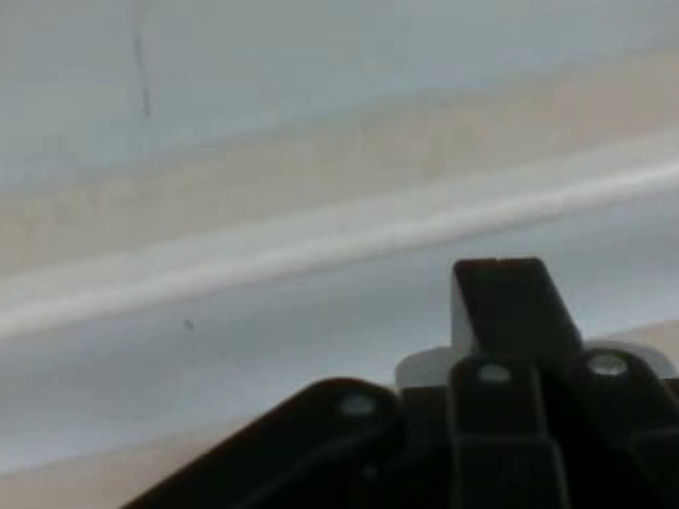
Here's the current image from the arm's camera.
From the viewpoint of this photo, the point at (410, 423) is 14.6 cm away.
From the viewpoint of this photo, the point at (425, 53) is 42.0 cm away.
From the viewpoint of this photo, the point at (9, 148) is 41.5 cm away.
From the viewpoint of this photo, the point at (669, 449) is 12.3 cm away.
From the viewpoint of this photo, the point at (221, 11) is 42.4 cm away.
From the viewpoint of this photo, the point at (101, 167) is 41.4 cm away.
